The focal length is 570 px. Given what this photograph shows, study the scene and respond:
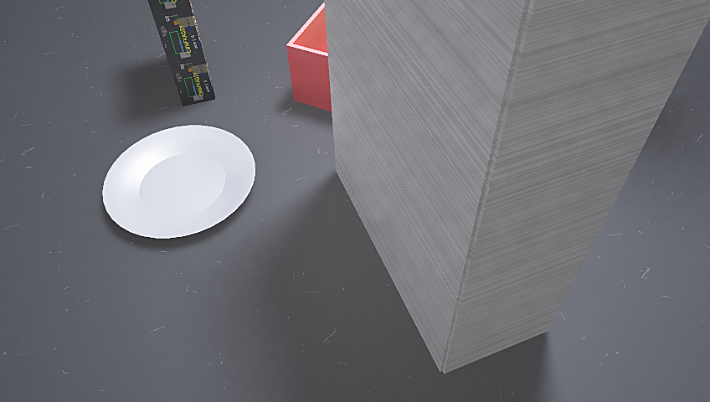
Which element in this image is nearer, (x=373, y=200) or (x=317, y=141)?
(x=373, y=200)

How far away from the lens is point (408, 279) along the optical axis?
0.728m

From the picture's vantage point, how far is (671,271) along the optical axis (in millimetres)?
805

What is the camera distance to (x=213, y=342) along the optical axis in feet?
2.466

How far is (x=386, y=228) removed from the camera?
0.751 metres

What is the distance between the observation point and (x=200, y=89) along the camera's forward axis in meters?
1.032

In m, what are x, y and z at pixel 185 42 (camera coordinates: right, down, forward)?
(-0.282, -0.264, 0.955)

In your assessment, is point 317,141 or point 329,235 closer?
point 329,235

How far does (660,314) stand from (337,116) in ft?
1.676

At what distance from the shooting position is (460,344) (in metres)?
0.666

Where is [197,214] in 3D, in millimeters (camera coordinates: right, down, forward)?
(-242, 21, 880)

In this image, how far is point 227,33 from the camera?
119.3 centimetres

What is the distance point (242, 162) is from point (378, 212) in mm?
283

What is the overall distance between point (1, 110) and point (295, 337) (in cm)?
73.2

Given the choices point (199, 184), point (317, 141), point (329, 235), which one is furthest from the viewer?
point (317, 141)

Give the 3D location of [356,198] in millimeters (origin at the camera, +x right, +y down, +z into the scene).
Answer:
(2, -3, 863)

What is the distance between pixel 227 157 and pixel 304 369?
39.4 cm

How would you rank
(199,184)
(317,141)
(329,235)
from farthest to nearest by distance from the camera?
(317,141), (199,184), (329,235)

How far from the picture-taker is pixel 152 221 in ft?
2.853

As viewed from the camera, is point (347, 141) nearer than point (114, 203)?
Yes

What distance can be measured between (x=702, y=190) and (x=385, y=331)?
554mm

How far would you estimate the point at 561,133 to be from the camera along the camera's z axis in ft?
1.397

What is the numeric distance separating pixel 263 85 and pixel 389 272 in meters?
0.477
